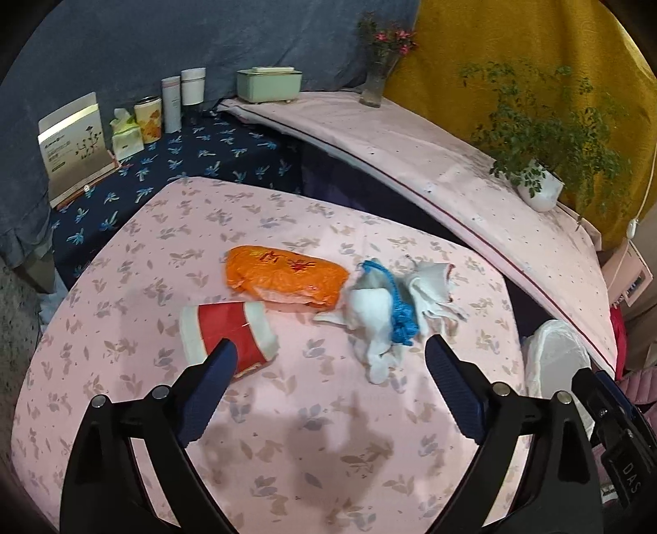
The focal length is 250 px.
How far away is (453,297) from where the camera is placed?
1.100 ft

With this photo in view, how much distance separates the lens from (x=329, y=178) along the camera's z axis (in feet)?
2.442

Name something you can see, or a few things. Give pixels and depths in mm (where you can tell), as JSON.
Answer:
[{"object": "printed tin", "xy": [147, 119], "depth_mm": 489}, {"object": "upright card", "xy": [76, 144]}, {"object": "tissue pack", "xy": [125, 138]}, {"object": "dark blue floral cloth", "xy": [185, 160], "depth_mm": 506}]

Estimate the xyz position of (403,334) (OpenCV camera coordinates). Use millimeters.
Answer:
(69, 63, 223)

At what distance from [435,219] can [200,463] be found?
1.675 ft

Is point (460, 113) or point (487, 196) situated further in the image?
point (460, 113)

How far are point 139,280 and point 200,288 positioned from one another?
3.75 inches

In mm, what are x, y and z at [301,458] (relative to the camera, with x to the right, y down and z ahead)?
(-25, 172, 178)

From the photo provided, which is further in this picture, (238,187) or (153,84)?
(153,84)

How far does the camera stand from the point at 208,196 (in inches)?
15.61

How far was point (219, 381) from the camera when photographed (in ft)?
0.289

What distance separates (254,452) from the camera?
17.5 cm

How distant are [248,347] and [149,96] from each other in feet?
2.643

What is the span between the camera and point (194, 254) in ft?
1.017

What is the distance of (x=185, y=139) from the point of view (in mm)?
585

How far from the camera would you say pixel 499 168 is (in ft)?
1.808

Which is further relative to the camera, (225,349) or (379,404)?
(379,404)

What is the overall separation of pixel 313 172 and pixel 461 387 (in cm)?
77.7
